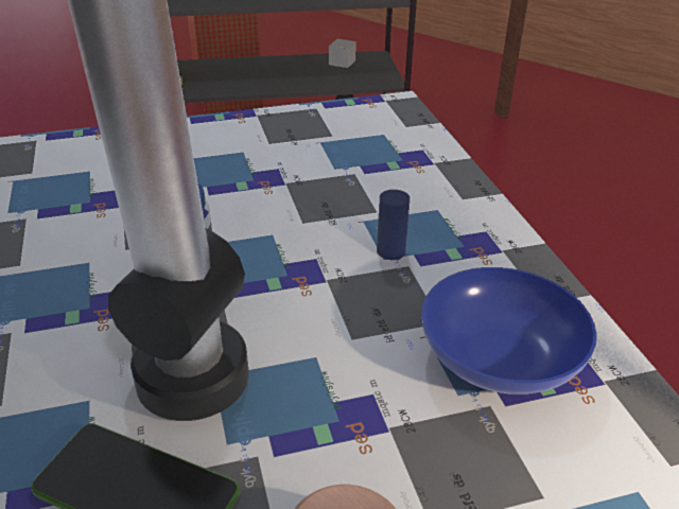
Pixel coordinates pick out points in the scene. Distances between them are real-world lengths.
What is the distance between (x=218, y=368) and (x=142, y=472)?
10.3 cm

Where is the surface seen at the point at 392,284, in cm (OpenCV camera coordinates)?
(5.6, 3.2, 74.9)

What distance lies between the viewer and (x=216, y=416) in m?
0.604

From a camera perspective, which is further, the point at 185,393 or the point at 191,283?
the point at 185,393

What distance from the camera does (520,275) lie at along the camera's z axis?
2.290 feet

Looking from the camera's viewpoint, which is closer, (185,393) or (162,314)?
(162,314)

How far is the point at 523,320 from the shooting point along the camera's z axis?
0.694m

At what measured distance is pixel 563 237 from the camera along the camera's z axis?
87.16 inches

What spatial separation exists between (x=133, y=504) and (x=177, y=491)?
33mm

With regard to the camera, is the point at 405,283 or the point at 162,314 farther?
the point at 405,283

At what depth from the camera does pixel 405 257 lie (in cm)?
78.8

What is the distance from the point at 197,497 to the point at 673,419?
402 millimetres

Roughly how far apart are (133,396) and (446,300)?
0.305 meters

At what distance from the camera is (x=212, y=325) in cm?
58.0

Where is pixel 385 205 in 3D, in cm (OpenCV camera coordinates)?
(4.9, -5.2, 74.4)

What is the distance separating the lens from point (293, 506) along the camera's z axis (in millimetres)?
536

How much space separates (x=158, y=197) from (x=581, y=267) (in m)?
1.809

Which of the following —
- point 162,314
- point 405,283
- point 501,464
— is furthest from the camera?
point 405,283

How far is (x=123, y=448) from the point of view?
1.858 ft

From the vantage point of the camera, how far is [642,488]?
1.814 feet

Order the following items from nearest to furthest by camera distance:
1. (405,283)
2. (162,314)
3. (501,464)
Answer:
(162,314) → (501,464) → (405,283)

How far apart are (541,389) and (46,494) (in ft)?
1.315

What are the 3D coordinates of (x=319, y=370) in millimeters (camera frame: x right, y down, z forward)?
(-18, 107, 648)
